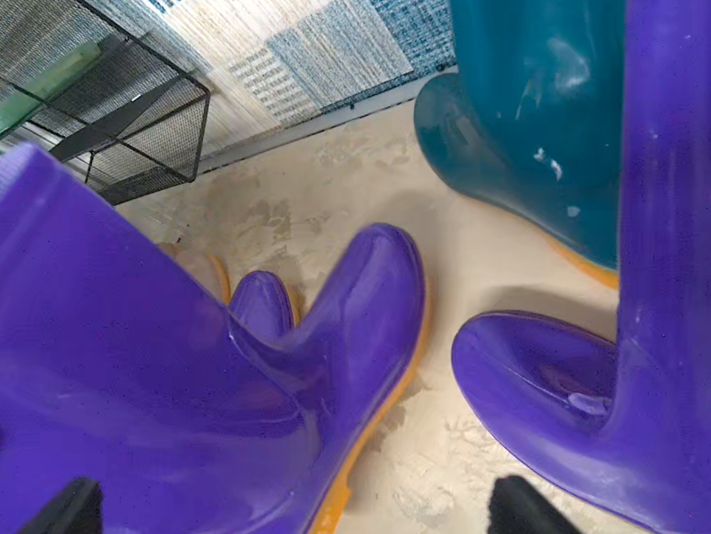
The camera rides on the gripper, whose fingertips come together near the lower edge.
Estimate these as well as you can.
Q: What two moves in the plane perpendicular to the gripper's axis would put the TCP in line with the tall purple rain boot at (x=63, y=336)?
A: Left by 9.1 centimeters, down by 2.1 centimeters.
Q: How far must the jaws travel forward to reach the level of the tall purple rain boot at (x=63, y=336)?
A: Approximately 8.1 centimeters.
